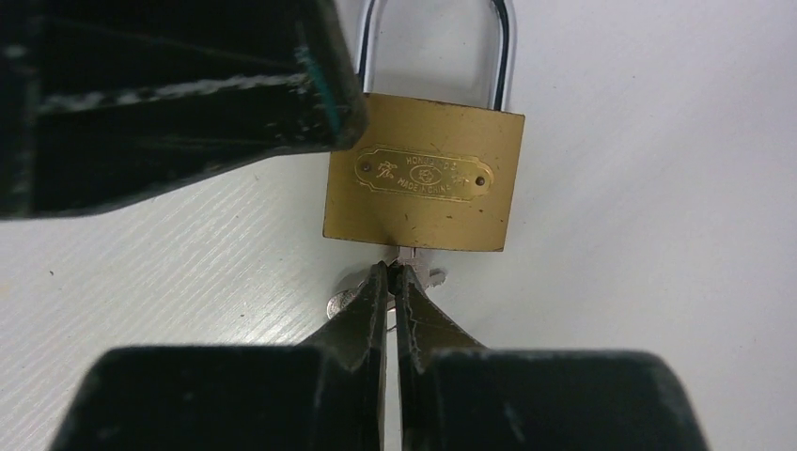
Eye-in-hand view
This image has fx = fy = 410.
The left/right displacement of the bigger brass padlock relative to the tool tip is 10 mm right.
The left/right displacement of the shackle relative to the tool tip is 42 mm right.
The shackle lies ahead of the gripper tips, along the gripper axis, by 66 mm.
